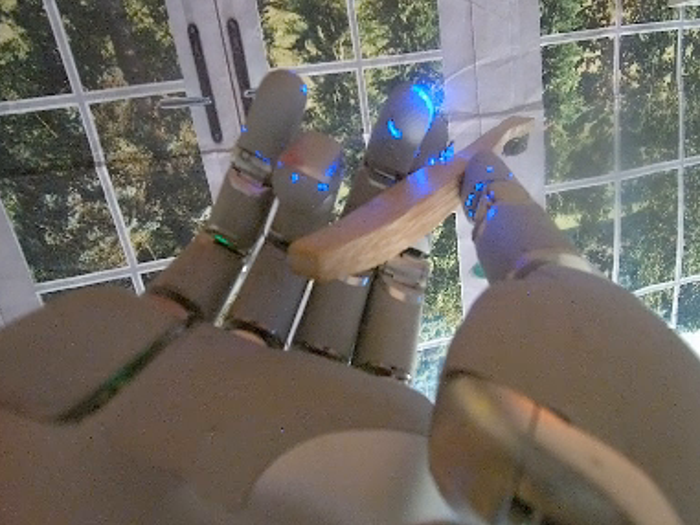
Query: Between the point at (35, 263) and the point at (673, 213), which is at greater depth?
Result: The point at (673, 213).
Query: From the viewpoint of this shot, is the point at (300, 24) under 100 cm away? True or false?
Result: True.
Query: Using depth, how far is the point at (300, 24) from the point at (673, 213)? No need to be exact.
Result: 66 cm.
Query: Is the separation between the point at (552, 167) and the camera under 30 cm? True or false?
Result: False.
